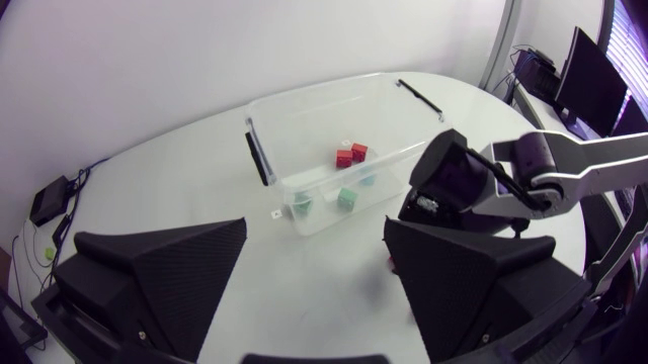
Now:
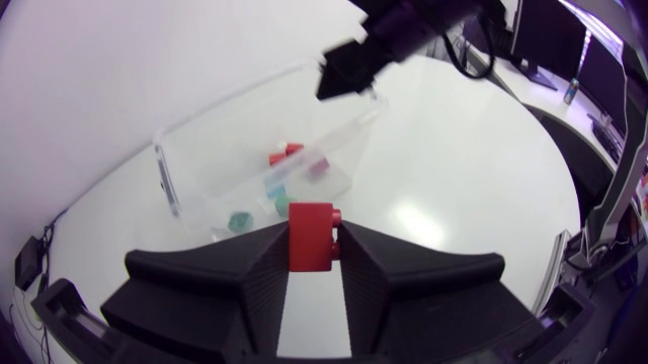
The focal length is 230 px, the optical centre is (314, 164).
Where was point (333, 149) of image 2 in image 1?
[411, 156]
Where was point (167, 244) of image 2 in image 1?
[221, 211]
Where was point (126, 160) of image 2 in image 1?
[182, 125]
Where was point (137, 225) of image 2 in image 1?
[189, 188]
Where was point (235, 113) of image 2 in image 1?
[319, 106]
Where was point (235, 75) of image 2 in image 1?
[306, 69]
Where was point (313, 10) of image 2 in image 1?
[386, 24]
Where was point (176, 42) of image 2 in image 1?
[259, 27]
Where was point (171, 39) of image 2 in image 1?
[255, 23]
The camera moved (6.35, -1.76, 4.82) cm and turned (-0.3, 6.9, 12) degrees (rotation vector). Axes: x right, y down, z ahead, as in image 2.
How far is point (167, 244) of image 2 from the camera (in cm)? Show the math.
Match in image 1: (221, 211)
Lens distortion: too large to triangulate
Depth ≈ 33.8 cm
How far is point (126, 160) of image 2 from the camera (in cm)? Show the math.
Match in image 1: (182, 125)
Lens distortion: too large to triangulate
Depth ≈ 49.5 cm
